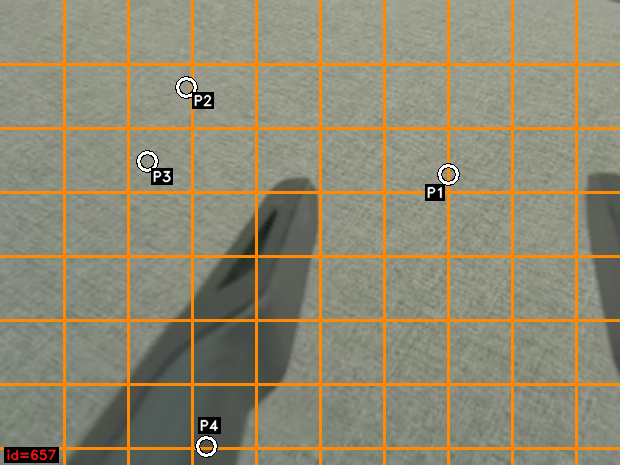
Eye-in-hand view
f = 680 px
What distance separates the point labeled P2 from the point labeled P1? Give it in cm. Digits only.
11.5
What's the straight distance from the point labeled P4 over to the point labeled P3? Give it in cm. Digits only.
18.6
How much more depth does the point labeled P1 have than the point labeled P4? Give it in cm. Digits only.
15.6
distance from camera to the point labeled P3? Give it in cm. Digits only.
24.9
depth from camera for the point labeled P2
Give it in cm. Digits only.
27.9
